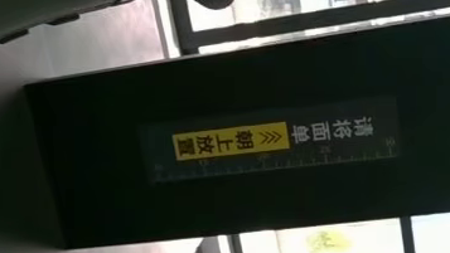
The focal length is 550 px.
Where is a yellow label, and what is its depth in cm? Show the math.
Pixel: (251, 139)
Edge pixels: (173, 148), (287, 135)
Span in pixels = sqrt((287 - 173)^2 + (148 - 135)^2) = 115 px
True span ≈ 8.3 cm
Distance from the camera = focal length * true span / span in pixels = 550 * 8.3 / 115 = 39.7 cm
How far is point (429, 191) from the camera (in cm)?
36.9
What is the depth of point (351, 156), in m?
0.37
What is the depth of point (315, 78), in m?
0.37
